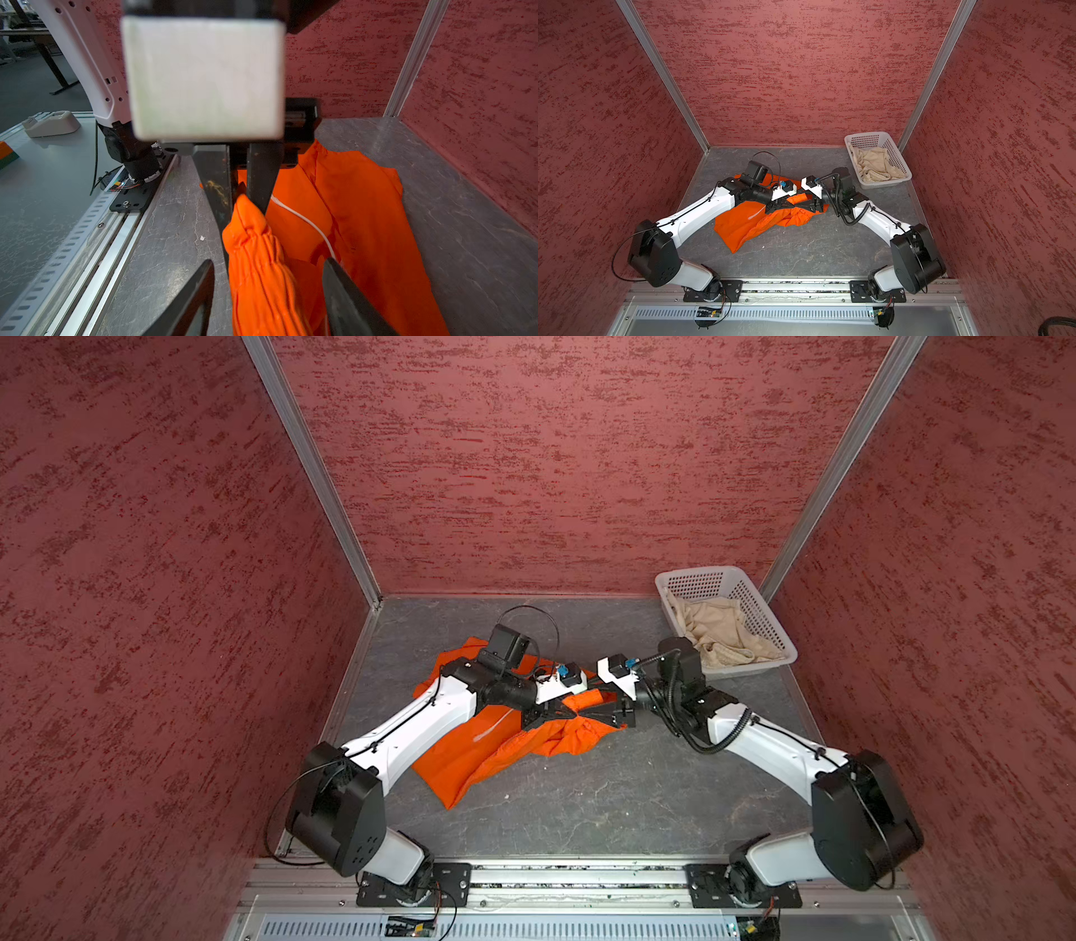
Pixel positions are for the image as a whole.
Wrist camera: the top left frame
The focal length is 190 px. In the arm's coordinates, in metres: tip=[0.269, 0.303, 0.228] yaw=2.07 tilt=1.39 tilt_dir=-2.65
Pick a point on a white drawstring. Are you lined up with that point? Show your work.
White drawstring: at (302, 217)
Spot straight below the gripper: (263, 271)
Gap right in the picture ≈ 0.076 m
Gap up in the picture ≈ 0.175 m
Picture right, in the arm's axes = (cos(yaw), sin(yaw)) = (cos(2.07), sin(2.07)) = (-0.479, 0.878)
Picture up, in the arm's axes = (-sin(yaw), cos(yaw)) = (-0.878, -0.479)
Move = gap right × picture right + gap up × picture up = 0.076 × (-0.479, 0.878) + 0.175 × (-0.878, -0.479) = (-0.190, -0.017) m
New position = tip + move = (0.269, 0.303) + (-0.190, -0.017) = (0.079, 0.286) m
Distance to move = √((-0.190)² + (-0.017)²) = 0.191 m
Lined up (within 0.02 m)? 0.191 ≥ 0.02, so no
